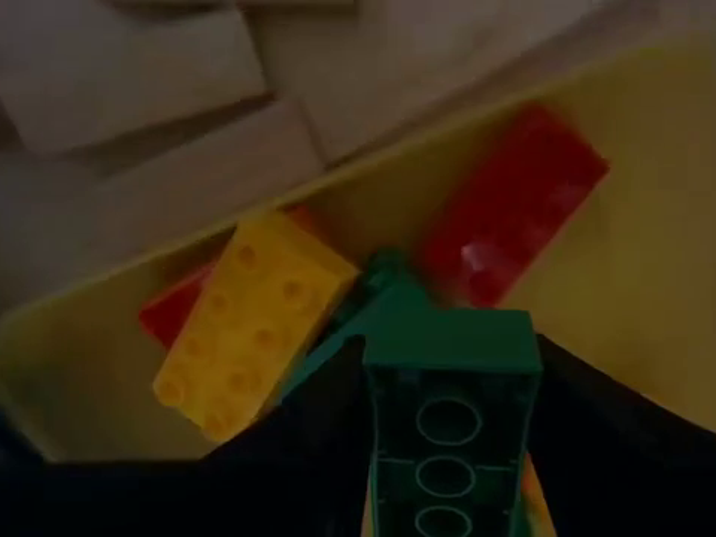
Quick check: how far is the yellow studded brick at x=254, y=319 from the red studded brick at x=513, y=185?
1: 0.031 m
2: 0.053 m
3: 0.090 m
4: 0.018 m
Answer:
3
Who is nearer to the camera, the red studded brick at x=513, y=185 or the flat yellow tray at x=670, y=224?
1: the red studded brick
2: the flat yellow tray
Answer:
1
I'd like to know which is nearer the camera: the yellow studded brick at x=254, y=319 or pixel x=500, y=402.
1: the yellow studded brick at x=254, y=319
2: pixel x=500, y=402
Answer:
2
